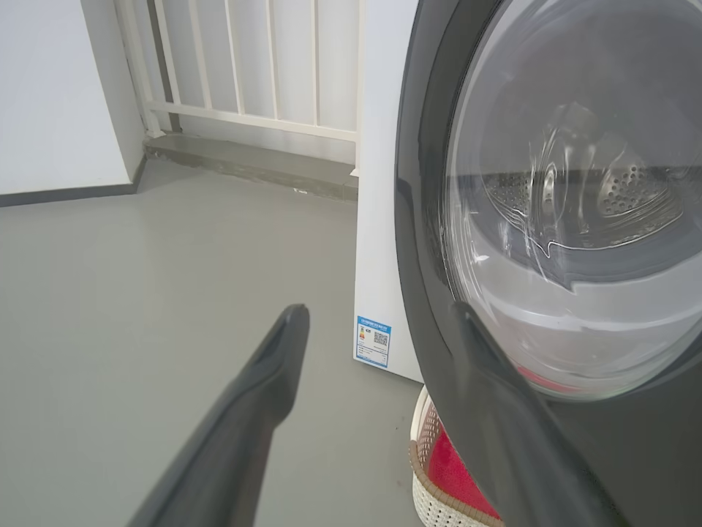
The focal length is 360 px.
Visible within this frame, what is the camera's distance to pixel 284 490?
51.1cm

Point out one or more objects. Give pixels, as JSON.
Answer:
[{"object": "low kerb", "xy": [252, 154]}, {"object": "small blue label", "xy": [372, 341]}]

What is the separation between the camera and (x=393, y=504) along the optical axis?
0.492m

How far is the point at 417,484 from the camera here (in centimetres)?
42.8

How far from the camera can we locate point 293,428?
0.589m

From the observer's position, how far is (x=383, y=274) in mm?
584
